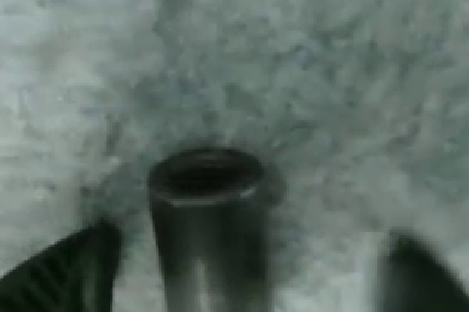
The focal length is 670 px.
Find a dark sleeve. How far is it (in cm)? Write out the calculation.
Position in the image: (215, 254)
Edge pixels: (160, 266), (267, 259)
Size in the image = sqrt((267 - 160)^2 + (266 - 259)^2) = 107 px
Physical size: about 1.6 cm
Depth = focal length * physical size / size in the image = 670 * 1.6 / 107 = 10.0 cm
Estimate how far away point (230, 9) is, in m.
0.090
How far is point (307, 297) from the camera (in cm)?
10.9
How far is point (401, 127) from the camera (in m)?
0.097
